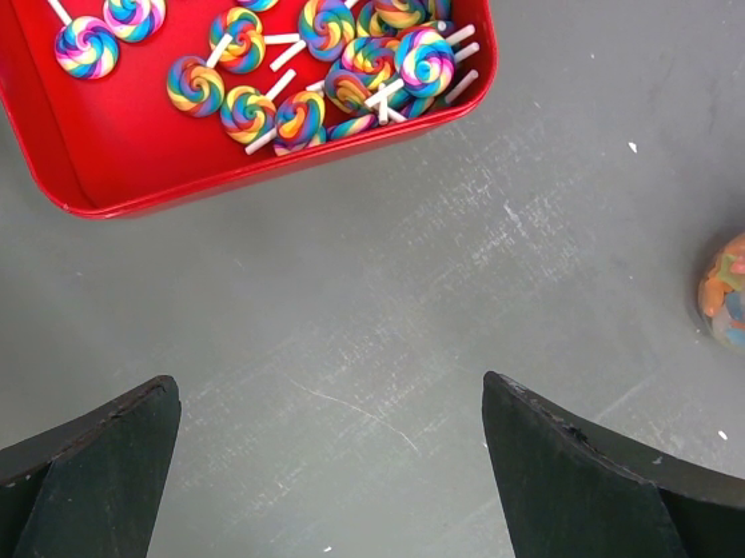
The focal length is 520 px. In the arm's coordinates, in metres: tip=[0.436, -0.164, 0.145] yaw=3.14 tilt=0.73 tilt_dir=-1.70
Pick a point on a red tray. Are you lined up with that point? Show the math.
Red tray: at (111, 152)
Where the gripper would land if it went straight down: (304, 324)
Error right in the picture ≈ -0.088 m
Error up in the picture ≈ 0.085 m
Picture right, in the arm's axes = (cos(yaw), sin(yaw)) = (cos(3.14), sin(3.14)) = (-1.000, 0.002)
Picture up, in the arm's axes = (-sin(yaw), cos(yaw)) = (-0.002, -1.000)
Move = error right * picture right + error up * picture up = -0.088 * (-1.000, 0.002) + 0.085 * (-0.002, -1.000) = (0.088, -0.085) m
Target = tip + move = (0.436, -0.164) + (0.088, -0.085) = (0.524, -0.249) m
Distance to move = sqrt(0.088^2 + (-0.085)^2) = 0.122 m
Lined up (within 0.02 m)? 0.122 >= 0.02, so no
